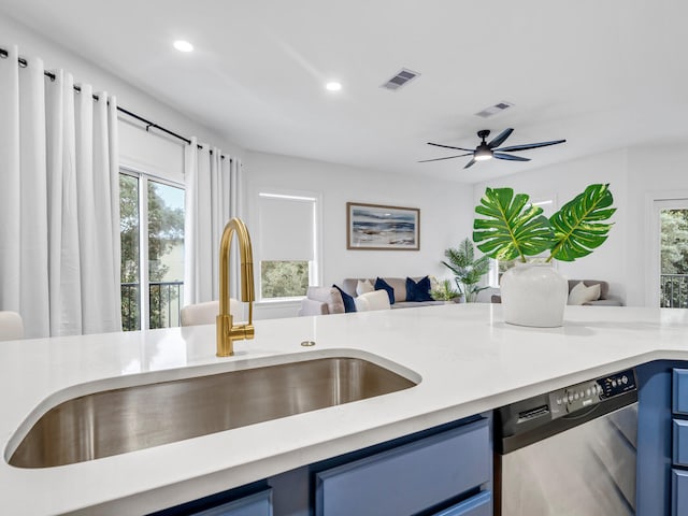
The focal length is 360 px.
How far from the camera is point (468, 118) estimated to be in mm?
3830

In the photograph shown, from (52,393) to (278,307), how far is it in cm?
446

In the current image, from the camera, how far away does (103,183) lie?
8.82 feet

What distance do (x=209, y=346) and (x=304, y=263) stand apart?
4.46m

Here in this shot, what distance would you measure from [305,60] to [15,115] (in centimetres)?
188

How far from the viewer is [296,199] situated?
5.41 metres

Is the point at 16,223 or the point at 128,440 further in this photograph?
the point at 16,223

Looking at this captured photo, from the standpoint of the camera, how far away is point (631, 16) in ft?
7.30

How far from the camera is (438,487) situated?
665 mm

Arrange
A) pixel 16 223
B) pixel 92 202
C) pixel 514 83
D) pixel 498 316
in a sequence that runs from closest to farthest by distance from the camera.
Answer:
1. pixel 498 316
2. pixel 16 223
3. pixel 92 202
4. pixel 514 83

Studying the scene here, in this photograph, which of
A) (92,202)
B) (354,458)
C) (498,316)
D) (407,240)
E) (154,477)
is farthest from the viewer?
(407,240)

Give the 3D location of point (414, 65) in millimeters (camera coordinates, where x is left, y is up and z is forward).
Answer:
(-544, 1491, 2795)

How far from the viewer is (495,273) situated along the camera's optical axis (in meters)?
6.83

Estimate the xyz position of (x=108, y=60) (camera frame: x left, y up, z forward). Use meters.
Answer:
(1.79, 1.49, 2.74)

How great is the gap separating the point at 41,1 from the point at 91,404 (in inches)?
101

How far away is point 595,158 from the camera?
5.11m

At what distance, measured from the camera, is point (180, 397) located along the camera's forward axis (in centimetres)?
88

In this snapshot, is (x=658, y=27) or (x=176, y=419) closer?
(x=176, y=419)

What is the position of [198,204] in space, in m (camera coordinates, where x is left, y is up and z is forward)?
(1.57, 0.57, 3.89)

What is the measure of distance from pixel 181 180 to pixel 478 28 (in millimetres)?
3037

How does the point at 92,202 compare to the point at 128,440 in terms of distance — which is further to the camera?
the point at 92,202

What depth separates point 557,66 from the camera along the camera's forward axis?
9.16ft

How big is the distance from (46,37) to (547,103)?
161 inches
